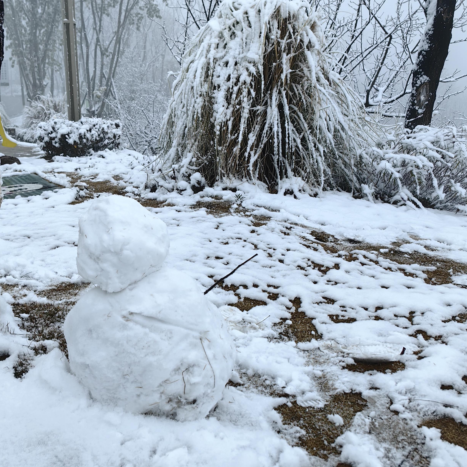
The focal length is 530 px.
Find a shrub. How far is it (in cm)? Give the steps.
Position in the image: (262, 102)
Endpoints: (192, 41), (356, 183)
Apparent size = √((356 − 192)² + (183 − 41)²) = 217 px
Actual size ≈ 185.3 cm
Distance = focal length × actual size ÷ apparent size = 530 × 185.3 ÷ 217 = 452.6 cm
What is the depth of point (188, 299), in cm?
208.6
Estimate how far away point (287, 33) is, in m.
4.446
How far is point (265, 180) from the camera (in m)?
4.637
